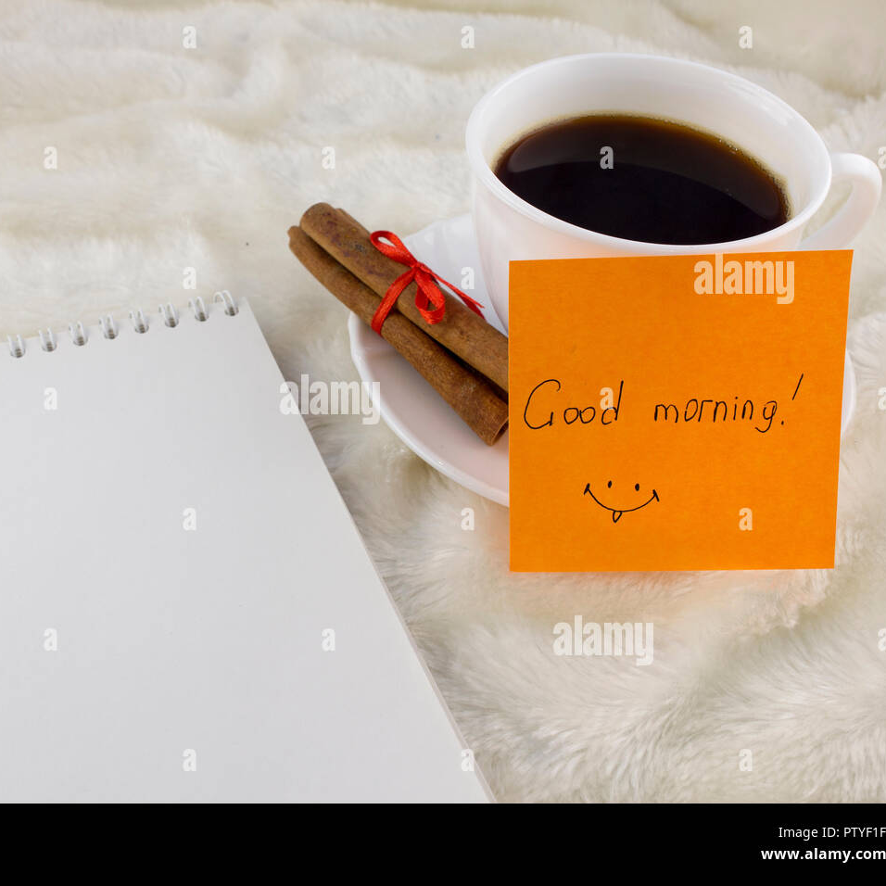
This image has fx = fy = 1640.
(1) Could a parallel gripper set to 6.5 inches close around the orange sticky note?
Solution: Yes.
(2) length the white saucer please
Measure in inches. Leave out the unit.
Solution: 5.1
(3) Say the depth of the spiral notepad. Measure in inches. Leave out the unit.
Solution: 15.9
